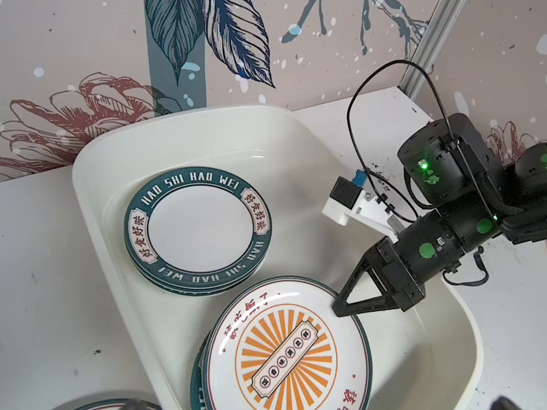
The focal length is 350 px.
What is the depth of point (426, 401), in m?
0.400
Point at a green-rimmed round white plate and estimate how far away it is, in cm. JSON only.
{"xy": [285, 355], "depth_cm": 40.2}
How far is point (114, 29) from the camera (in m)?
0.437
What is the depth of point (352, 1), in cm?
65.2
